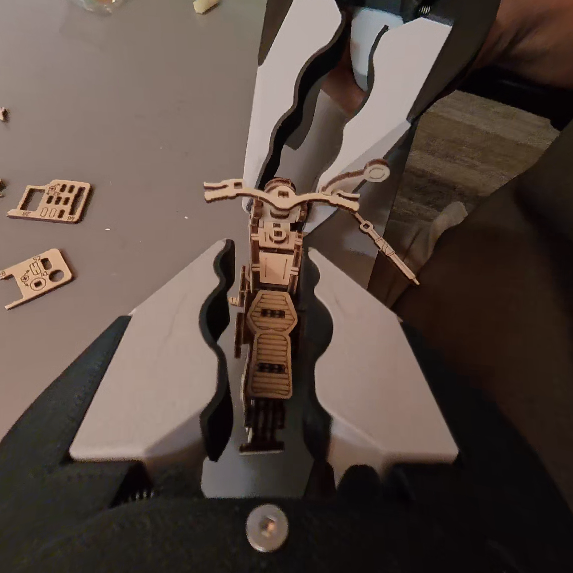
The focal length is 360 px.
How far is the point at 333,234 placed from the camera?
0.215m

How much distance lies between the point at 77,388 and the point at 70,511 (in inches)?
1.02

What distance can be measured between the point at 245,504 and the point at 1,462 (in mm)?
44

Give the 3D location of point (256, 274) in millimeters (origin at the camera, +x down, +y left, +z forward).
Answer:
(-5, 12, 139)

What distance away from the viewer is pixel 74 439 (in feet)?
0.211

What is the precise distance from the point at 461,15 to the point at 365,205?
10.4cm

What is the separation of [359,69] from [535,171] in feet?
0.341

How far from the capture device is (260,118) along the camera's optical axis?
15.8cm

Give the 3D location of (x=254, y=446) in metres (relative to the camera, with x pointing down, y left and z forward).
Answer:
(0.055, 0.011, 0.125)

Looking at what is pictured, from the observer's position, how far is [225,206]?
0.703 feet

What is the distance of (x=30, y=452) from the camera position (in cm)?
6.2

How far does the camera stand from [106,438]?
6.5cm

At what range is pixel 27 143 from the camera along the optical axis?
21.7cm

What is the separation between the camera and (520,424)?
0.137 meters

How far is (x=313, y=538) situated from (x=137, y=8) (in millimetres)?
387

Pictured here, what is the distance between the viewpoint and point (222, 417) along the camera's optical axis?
0.070 m

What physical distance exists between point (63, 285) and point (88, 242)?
0.028m

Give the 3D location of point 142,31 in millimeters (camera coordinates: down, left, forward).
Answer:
(-206, 116, 282)
